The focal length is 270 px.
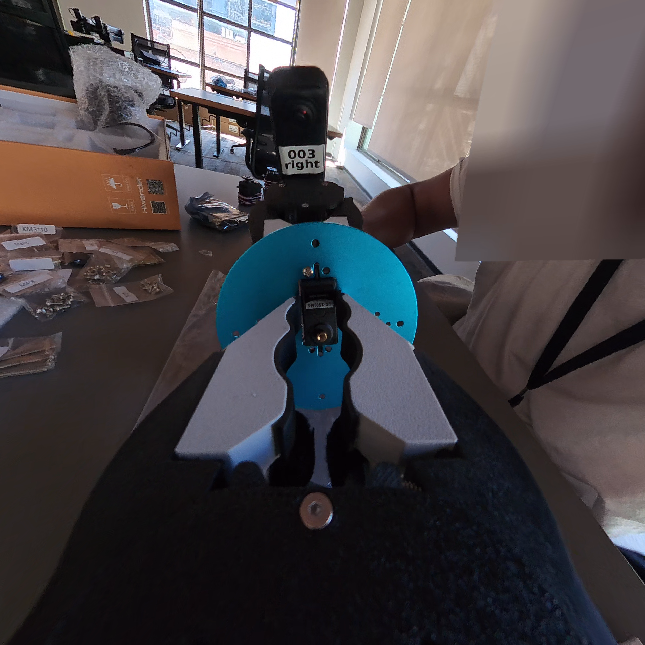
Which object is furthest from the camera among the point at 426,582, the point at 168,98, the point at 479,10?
the point at 168,98

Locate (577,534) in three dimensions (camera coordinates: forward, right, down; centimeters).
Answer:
(19.0, 18.0, 14.9)

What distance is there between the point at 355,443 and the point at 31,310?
287 millimetres

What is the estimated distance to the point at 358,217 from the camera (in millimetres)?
232

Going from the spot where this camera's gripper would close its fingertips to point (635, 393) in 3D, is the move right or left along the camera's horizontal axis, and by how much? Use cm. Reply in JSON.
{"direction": "right", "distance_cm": 30.3}

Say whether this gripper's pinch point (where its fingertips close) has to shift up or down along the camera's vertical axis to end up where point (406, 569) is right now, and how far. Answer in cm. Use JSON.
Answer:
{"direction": "down", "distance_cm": 5.4}

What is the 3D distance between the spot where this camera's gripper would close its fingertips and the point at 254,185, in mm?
438

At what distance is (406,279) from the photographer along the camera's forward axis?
15.1 centimetres

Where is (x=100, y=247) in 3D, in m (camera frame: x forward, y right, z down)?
(0.291, -0.238, -0.081)

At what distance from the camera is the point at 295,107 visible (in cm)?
20.0

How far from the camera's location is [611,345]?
0.270m

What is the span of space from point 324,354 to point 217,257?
25.4cm

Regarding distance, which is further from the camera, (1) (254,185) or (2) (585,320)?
(1) (254,185)

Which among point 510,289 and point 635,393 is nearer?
point 635,393

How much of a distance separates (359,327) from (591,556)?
9.39 inches

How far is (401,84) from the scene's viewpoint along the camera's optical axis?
3262mm

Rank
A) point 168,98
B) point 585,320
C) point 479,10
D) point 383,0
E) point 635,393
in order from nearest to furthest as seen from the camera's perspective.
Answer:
1. point 635,393
2. point 585,320
3. point 479,10
4. point 168,98
5. point 383,0

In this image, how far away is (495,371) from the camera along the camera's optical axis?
39.6 centimetres

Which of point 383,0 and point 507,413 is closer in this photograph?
point 507,413

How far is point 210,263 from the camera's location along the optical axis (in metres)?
0.338

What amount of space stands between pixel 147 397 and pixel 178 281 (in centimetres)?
14.9

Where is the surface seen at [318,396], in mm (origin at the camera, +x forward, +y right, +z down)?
(178, -3, 49)

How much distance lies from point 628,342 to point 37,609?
398mm

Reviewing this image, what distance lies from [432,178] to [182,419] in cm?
52.7

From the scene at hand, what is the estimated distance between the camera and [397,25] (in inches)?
132.59

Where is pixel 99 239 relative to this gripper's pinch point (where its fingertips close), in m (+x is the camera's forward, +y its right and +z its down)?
(0.170, -0.266, -0.085)

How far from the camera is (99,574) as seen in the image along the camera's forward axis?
0.146 ft
